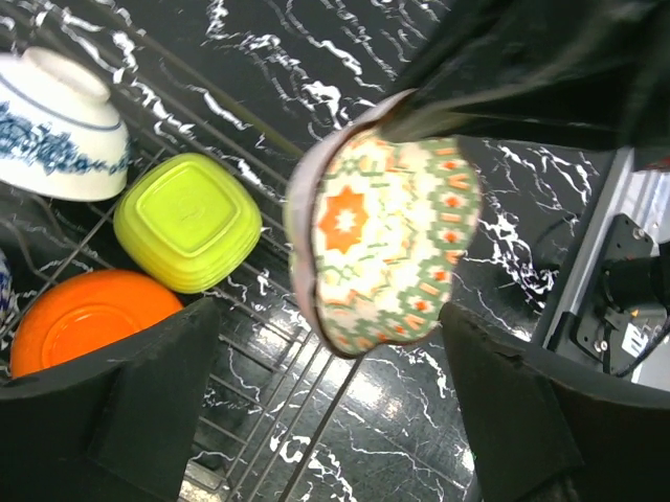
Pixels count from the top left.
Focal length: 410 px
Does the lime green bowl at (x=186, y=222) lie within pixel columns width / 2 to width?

No

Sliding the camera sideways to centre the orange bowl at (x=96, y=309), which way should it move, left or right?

Left

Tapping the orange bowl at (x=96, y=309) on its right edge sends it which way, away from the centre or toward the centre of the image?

Away from the centre

